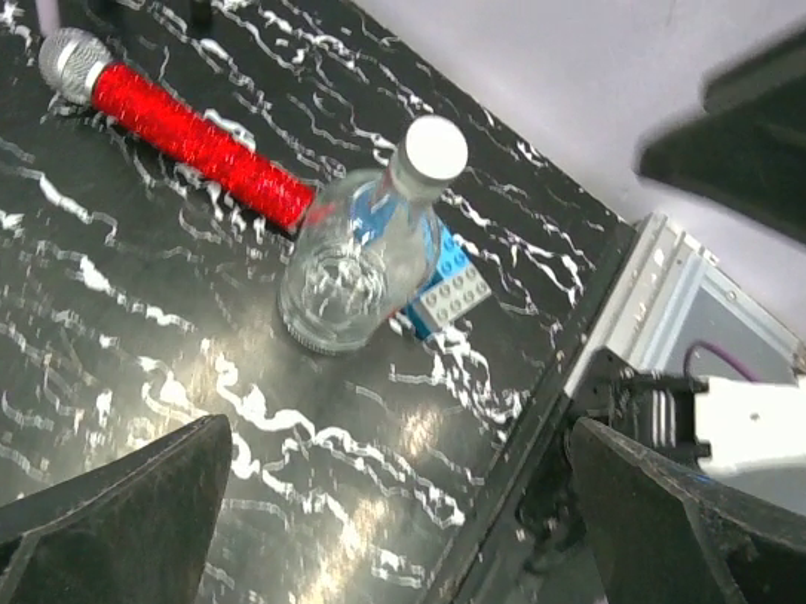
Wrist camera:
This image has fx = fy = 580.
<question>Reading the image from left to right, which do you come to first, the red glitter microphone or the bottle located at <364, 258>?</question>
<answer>The red glitter microphone</answer>
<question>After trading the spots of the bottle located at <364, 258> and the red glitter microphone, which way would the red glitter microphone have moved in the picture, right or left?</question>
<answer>Right</answer>
